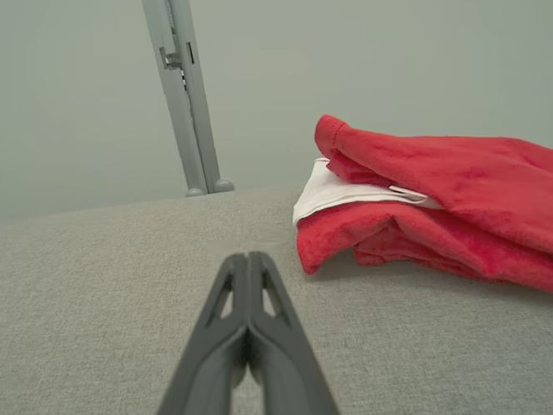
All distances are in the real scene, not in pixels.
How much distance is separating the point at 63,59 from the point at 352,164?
0.576 m

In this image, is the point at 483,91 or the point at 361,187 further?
the point at 483,91

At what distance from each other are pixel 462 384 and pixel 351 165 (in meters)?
0.159

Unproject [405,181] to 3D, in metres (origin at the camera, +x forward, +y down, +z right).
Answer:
(0.281, -0.017, 0.084)

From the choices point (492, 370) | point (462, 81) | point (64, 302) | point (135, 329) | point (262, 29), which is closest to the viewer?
point (492, 370)

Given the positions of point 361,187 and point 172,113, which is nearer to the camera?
point 361,187

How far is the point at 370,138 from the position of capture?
11.37 inches

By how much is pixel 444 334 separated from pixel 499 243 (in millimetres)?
68

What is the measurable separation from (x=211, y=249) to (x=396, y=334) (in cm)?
16.3

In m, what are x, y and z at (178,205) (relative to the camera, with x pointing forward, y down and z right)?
(0.448, -0.003, -0.109)

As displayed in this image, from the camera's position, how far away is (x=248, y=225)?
0.378 meters

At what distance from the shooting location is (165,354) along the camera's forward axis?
0.245 metres

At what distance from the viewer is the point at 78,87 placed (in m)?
0.678

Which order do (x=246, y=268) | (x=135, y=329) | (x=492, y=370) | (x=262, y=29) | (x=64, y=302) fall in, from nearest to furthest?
(x=246, y=268)
(x=492, y=370)
(x=135, y=329)
(x=64, y=302)
(x=262, y=29)

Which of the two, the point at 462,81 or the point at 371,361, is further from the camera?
the point at 462,81

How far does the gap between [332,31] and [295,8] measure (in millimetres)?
72

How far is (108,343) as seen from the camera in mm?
255

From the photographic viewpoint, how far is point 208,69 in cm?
70.3

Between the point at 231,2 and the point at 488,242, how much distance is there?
564 mm

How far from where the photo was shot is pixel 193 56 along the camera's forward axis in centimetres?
68.9

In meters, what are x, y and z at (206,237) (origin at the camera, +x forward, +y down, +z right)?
(0.368, 0.027, -0.064)

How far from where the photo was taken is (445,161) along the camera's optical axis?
286 mm

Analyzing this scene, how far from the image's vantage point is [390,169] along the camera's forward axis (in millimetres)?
283
